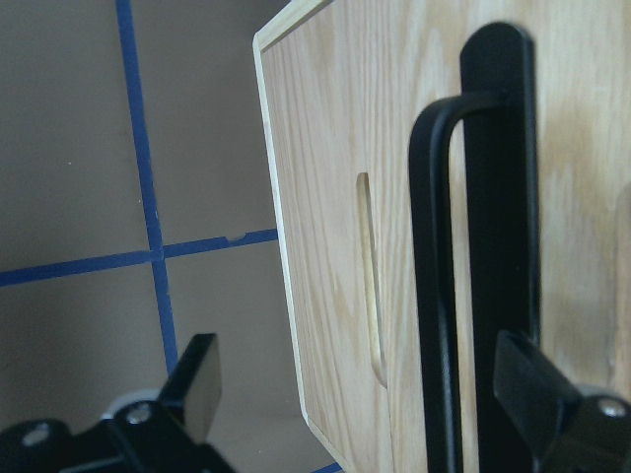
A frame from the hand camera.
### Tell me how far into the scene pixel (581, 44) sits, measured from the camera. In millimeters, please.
132 mm.

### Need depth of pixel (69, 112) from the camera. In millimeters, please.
301 mm.

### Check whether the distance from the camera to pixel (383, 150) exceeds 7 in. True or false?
True.

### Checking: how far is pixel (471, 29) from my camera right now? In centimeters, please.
16.3 cm.

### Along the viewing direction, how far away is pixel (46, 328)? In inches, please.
12.3 in.

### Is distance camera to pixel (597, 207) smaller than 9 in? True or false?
True.

